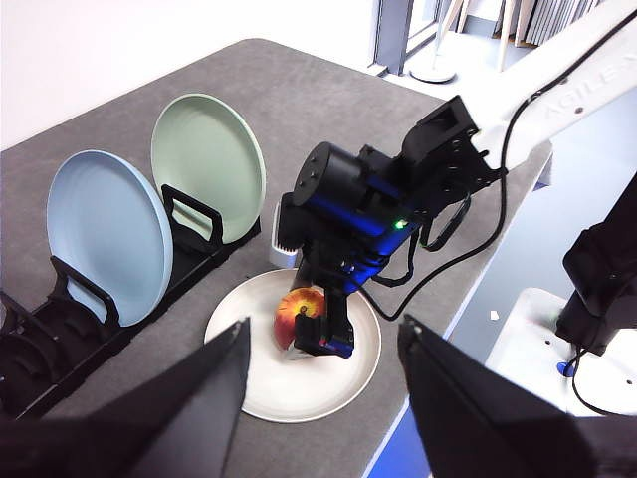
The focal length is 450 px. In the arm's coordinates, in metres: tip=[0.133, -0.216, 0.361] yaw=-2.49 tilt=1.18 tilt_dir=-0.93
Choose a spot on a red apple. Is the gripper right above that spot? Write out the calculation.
Red apple: at (306, 299)
Going straight down, the gripper lands: below the image
Gap right in the image ≈ -0.014 m
Gap up in the image ≈ 0.239 m
Image right, in the arm's axes = (cos(yaw), sin(yaw)) = (cos(-2.49), sin(-2.49)) = (-0.795, -0.606)
Image up, in the arm's axes = (-sin(yaw), cos(yaw)) = (0.606, -0.795)
Move = gap right × image right + gap up × image up = -0.014 × (-0.795, -0.606) + 0.239 × (0.606, -0.795) = (0.156, -0.182) m
New position = tip + move = (0.133, -0.216) + (0.156, -0.182) = (0.289, -0.398) m
Distance to move = √(0.156² + (-0.182)²) = 0.240 m
Lined up (within 0.02 m)? 0.240 ≥ 0.02, so no
